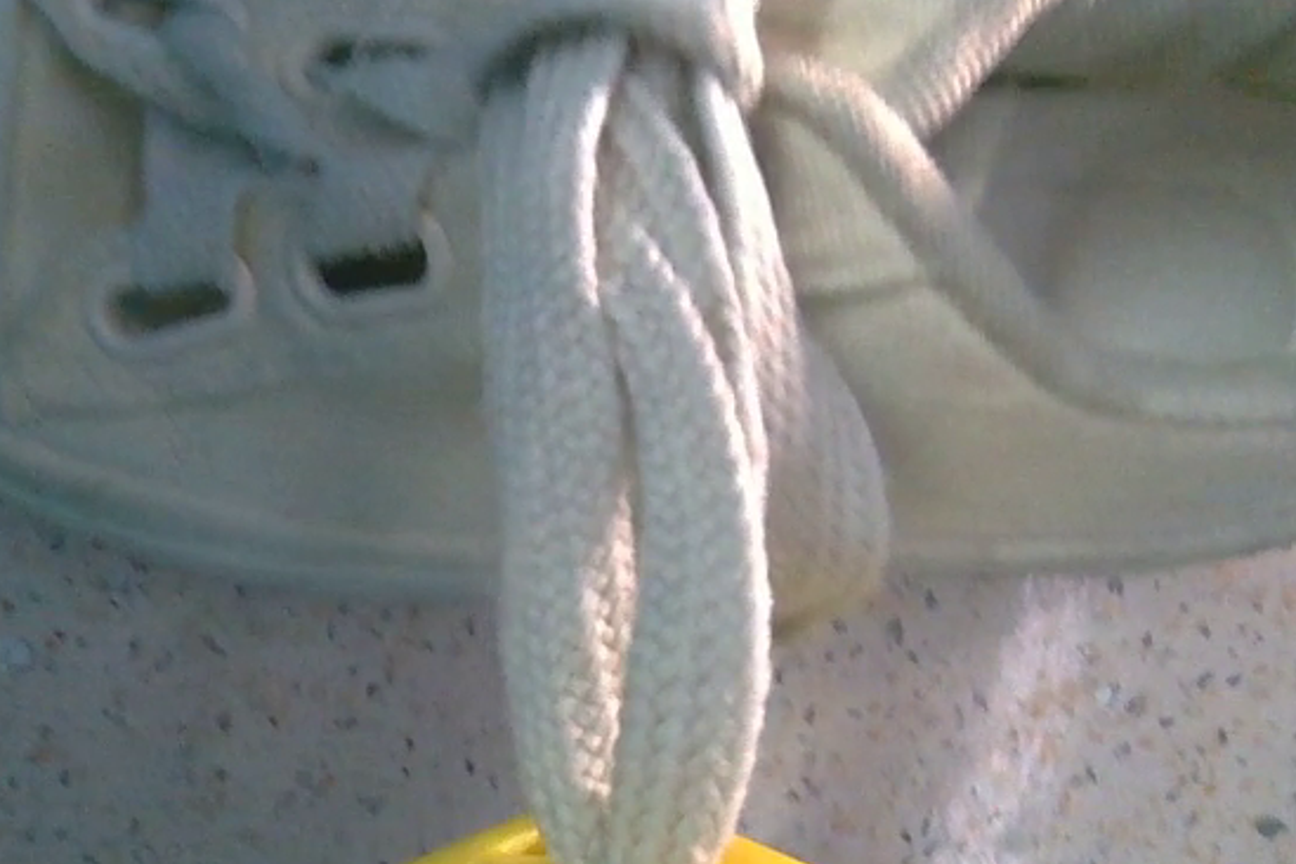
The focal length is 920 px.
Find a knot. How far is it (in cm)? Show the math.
Pixel: (683, 3)
Edge pixels: (499, 31), (756, 31)
Size in the image = 756 − 499 = 257 px
Physical size ≈ 2.0 cm
Depth = focal length × physical size / size in the image = 920 × 2.0 / 257 = 7.2 cm
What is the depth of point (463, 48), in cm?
9.6
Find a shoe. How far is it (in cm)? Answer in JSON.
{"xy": [180, 208], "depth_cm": 10.6}
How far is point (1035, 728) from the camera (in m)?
0.16
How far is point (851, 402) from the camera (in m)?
0.08
